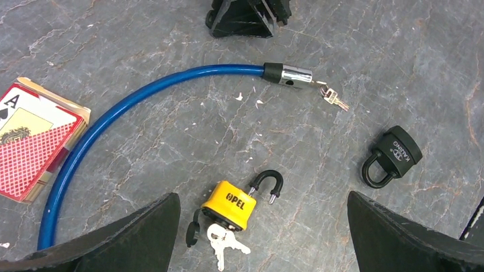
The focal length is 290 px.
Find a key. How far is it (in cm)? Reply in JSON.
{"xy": [329, 94], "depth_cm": 39.2}
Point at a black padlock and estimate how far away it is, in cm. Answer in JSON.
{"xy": [396, 154], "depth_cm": 37.5}
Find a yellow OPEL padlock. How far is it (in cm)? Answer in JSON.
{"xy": [228, 206], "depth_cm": 29.2}
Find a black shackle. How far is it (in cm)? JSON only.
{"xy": [270, 172], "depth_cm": 32.6}
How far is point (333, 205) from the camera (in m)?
0.361
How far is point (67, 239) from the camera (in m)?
0.268
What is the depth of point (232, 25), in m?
0.332
